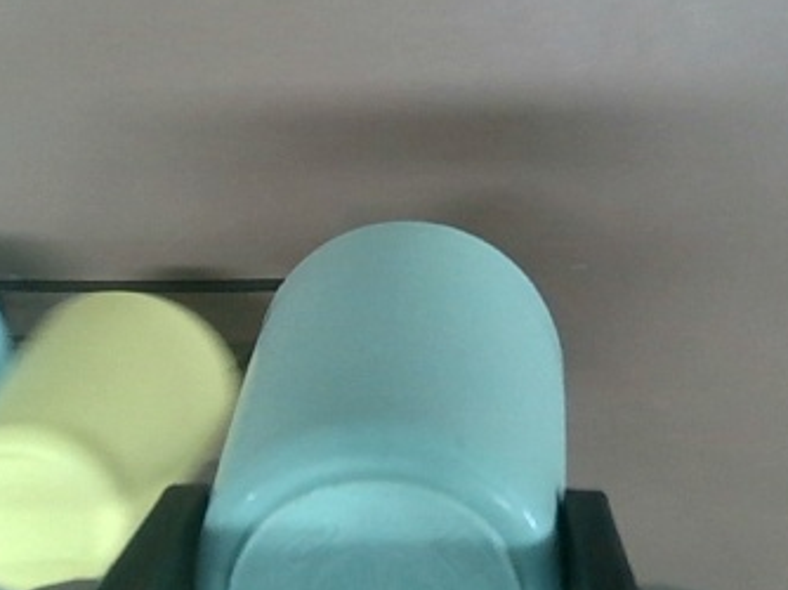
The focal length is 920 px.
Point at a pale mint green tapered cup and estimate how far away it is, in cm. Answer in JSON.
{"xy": [381, 588], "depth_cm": 13.3}
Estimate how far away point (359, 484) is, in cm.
13.1
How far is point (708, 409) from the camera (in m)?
0.40
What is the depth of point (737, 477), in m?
0.40
